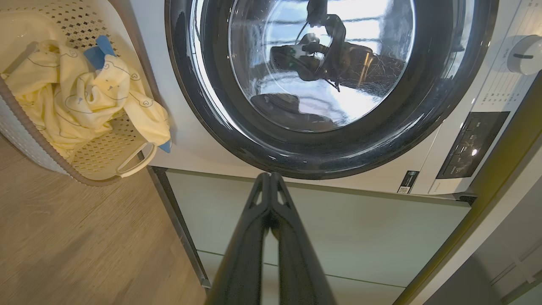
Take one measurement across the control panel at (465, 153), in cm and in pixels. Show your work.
Real size ~ 14.5 cm
Endpoints: (451, 178), (490, 112)
Size in pixels = sqrt((490 - 451)**2 + (178 - 112)**2) = 77 px
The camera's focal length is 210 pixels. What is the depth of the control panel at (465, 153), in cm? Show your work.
Distance from the camera = focal length * real size / size in pixels = 210 * 14.5 / 77 = 39.5 cm
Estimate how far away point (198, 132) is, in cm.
48.8
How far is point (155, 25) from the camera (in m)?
0.377
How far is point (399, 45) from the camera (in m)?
0.323
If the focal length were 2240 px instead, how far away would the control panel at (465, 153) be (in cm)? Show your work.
Distance from the camera = focal length * real size / size in pixels = 2240 * 14.5 / 77 = 421.8 cm
